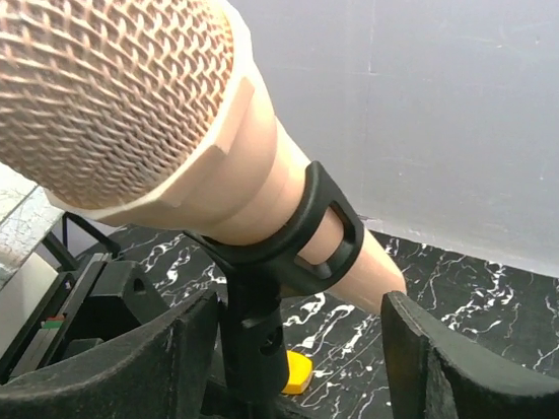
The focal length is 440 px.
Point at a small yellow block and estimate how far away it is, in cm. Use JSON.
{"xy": [299, 362], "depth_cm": 47.6}
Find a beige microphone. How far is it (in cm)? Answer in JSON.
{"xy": [106, 91], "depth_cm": 6.0}
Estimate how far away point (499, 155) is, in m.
0.580
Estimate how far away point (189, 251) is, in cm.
69.0
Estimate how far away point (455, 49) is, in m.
0.543
